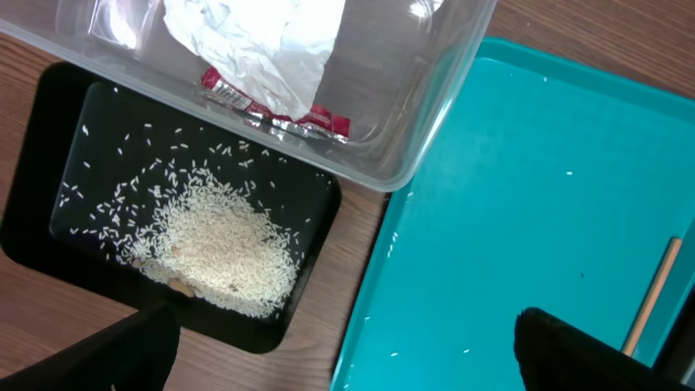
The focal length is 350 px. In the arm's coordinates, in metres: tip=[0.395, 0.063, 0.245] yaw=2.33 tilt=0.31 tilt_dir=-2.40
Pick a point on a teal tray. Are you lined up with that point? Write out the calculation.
Teal tray: pixel (544, 205)
Where the gripper would land: (345, 194)
Gap right in the image ≈ 0.192 m
Gap up in the image ≈ -0.007 m
Image right, in the arm's axes = (cos(yaw), sin(yaw)) = (cos(2.33), sin(2.33)) = (-0.688, 0.725)
Image up, in the arm's axes = (-sin(yaw), cos(yaw)) = (-0.725, -0.688)
Move = gap right × image right + gap up × image up = 0.192 × (-0.688, 0.725) + (-0.007) × (-0.725, -0.688) = (-0.127, 0.144) m
Goal = tip + move = (0.395, 0.063) + (-0.127, 0.144) = (0.268, 0.207) m
Distance to move = √((-0.127)² + 0.144²) = 0.192 m
Lined up (within 0.02 m)? 0.192 ≥ 0.02, so no
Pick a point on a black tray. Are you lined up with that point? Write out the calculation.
Black tray: pixel (39, 244)
Where the gripper would land: (345, 194)
Gap right in the image ≈ -0.298 m
Gap up in the image ≈ -0.052 m
Image right, in the arm's axes = (cos(yaw), sin(yaw)) = (cos(2.33), sin(2.33)) = (-0.688, 0.725)
Image up, in the arm's axes = (-sin(yaw), cos(yaw)) = (-0.725, -0.688)
Move = gap right × image right + gap up × image up = -0.298 × (-0.688, 0.725) + (-0.052) × (-0.725, -0.688) = (0.243, -0.180) m
Goal = tip + move = (0.395, 0.063) + (0.243, -0.180) = (0.638, -0.117) m
Distance to move = √(0.243² + (-0.180)²) = 0.302 m
Lined up (within 0.02 m)? 0.302 ≥ 0.02, so no
